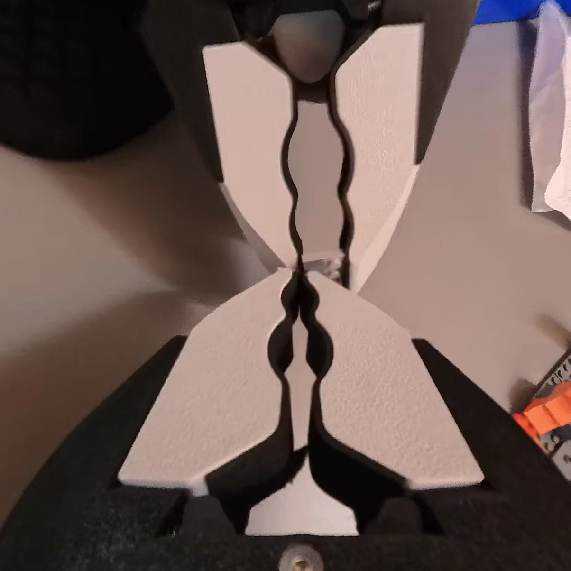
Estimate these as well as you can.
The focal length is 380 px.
Point [534, 219] has a depth from the camera of 31.5 centimeters.
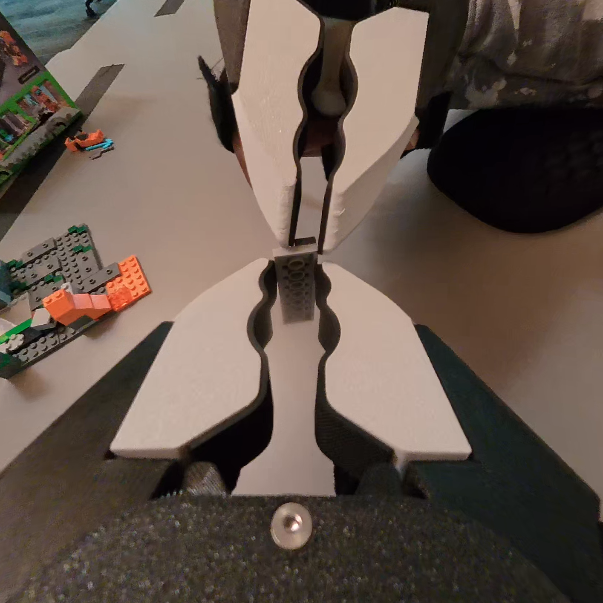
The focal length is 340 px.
The table at [177, 190] has a depth from the camera of 35.0 centimeters.
